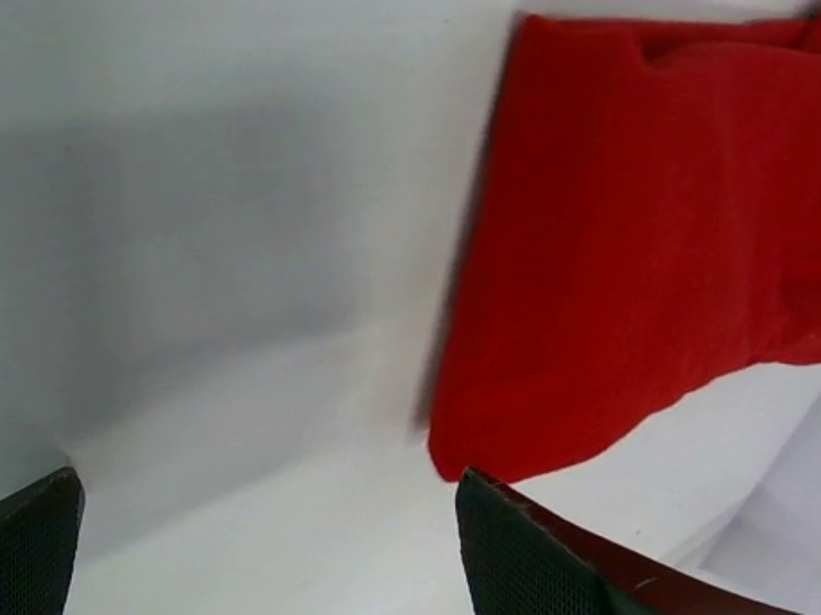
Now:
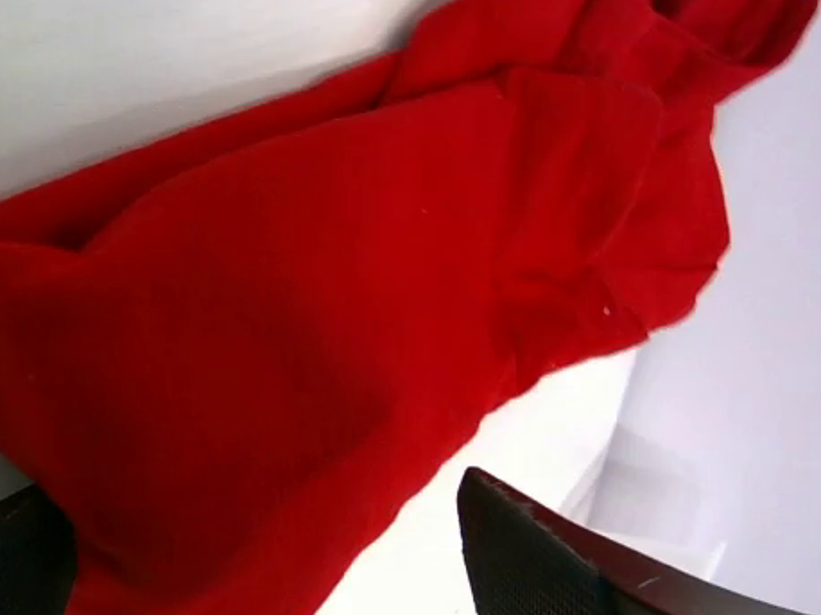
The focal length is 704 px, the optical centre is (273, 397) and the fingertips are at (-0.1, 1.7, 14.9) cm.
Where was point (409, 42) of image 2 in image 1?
[819, 12]
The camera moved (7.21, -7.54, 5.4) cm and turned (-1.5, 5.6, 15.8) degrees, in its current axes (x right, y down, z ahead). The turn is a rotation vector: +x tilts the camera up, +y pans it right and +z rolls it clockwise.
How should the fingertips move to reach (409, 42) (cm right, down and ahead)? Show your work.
In image 1: (819, 12)
Lens distortion: small
With the camera's turn undone = (819, 12) rotated by (1.5, -5.6, -15.8) degrees = (606, -108)
Disparity in x = 606 - 409 = 197 px
Pixels from centre = 606 - 273 = 333 px
Depth = (focal length * move right - pixels from centre * move ahead) / disparity = (704 * 7.21 - 333 * 5.4) / 197 = (5075.84 - 1798.2) / 197 = 3277.64 / 197 = 16.6 cm
Right of the camera = (x - centre x) * depth / focal length = (409 - 273) * 16.6 / 704 = 3.2 cm
Down from the camera = (y - centre y) * depth / focal length = (42 - 397) * 16.6 / 704 = -8.4 cm
Offset = (right, down, depth) - fingertips = (3.2, -8.4, 16.6) - (-0.1, 1.7, 14.9) = (3.3, -10.1, 1.7) cm
Between the fingers? no
